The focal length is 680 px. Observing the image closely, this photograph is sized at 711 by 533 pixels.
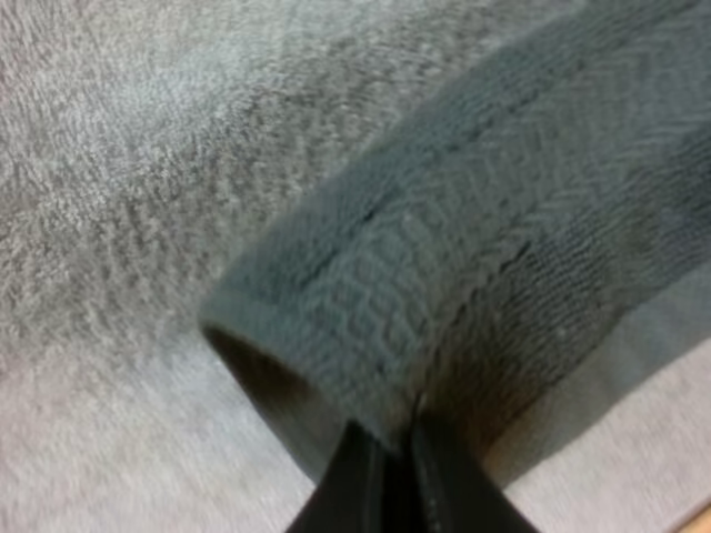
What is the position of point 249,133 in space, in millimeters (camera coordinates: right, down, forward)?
(-40, -48, 226)

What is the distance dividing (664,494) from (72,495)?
0.25m

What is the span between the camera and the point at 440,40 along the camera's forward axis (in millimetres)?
233

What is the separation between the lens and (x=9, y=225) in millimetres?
216

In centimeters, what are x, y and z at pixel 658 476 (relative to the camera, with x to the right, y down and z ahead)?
(12.8, 8.8, 30.3)

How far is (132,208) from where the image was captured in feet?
0.73

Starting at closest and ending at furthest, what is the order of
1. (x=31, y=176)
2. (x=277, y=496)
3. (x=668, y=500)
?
(x=31, y=176), (x=277, y=496), (x=668, y=500)

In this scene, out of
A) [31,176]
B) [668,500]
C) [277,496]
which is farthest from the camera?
[668,500]

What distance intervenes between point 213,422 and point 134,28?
136 millimetres

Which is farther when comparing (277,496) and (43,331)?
(277,496)

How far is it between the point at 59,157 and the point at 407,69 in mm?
117

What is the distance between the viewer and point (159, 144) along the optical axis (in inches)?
8.67

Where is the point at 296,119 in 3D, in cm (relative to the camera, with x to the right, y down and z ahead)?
(-2.5, -5.4, 22.8)

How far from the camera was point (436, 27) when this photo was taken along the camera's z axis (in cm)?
23.2

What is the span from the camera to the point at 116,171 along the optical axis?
0.718ft

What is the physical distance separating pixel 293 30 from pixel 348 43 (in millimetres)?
18

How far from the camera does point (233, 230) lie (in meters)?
0.23

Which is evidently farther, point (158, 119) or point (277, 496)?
point (277, 496)

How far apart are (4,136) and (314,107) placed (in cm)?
9.7

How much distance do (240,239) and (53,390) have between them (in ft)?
0.26

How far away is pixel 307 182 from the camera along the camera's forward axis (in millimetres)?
234

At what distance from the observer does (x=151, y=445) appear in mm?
242
